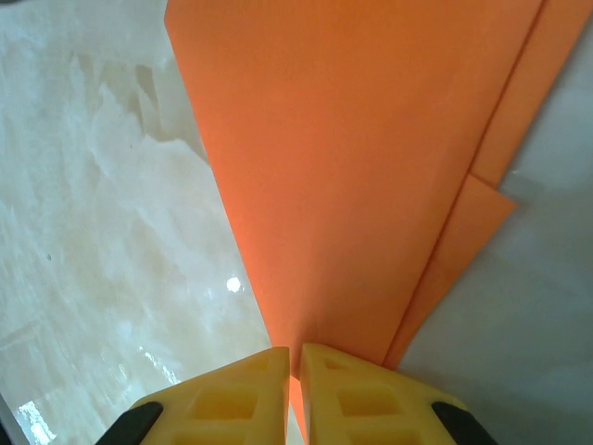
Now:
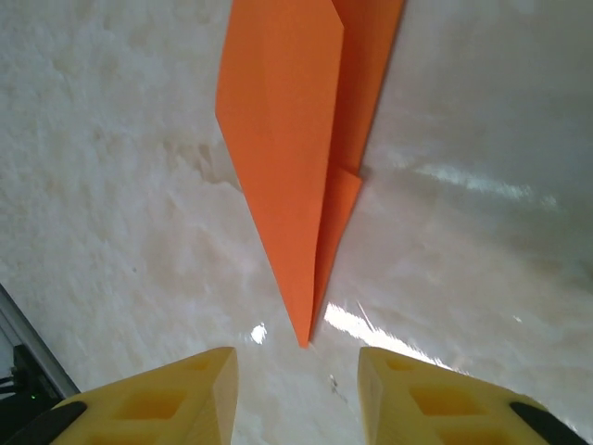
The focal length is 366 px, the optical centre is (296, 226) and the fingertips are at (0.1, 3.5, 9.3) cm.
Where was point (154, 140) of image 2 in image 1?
[66, 53]
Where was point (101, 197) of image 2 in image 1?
[1, 142]
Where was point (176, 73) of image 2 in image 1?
out of view
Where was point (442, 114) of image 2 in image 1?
out of view
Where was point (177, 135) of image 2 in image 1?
[101, 46]
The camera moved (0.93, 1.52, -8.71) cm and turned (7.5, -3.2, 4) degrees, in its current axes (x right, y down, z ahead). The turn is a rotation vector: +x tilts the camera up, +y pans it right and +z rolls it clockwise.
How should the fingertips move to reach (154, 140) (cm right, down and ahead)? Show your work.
In image 1: (66, 53)
Lens distortion: small
With the camera's turn undone = (66, 53) rotated by (-7.5, 3.2, -4) degrees = (95, 127)
Parallax in x = 95 − 154 = -59 px
Pixels from centre = 95 − 296 = -201 px
Depth = (focal length × move right − pixels from centre × move ahead) ÷ parallax = (366 × 0.93 − (-201) × (-8.71)) ÷ (-59) = (340.38 − 1750.71) ÷ (-59) = -1410.33 ÷ (-59) = 23.9 cm
Right of the camera ≈ -9.4 cm
Down from the camera ≈ -5.7 cm
From the fingertips = (right, down, depth) − fingertips = (-9.4, -5.7, 23.9) − (0.1, 3.5, 9.3) = (-9.5, -9.2, 14.6) cm
Would closing now pinch that exact spot? no
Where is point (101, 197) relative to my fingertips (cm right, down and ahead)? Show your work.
In image 1: (1, 142)
Lens distortion: small
With the camera's turn undone = (1, 142) rotated by (-7.5, 3.2, -4) degrees = (35, 212)
Parallax in x = 35 − 101 = -66 px
Pixels from centre = 35 − 296 = -261 px
Depth = (focal length × move right − pixels from centre × move ahead) ÷ parallax = (366 × 0.93 − (-261) × (-8.71)) ÷ (-66) = (340.38 − 2273.31) ÷ (-66) = -1932.93 ÷ (-66) = 29.3 cm
Right of the camera ≈ -15.9 cm
Down from the camera ≈ -2.3 cm
From the fingertips = (right, down, depth) − fingertips = (-15.9, -2.3, 29.3) − (0.1, 3.5, 9.3) = (-16.0, -5.8, 20.0) cm
Would closing now pinch that exact spot? no
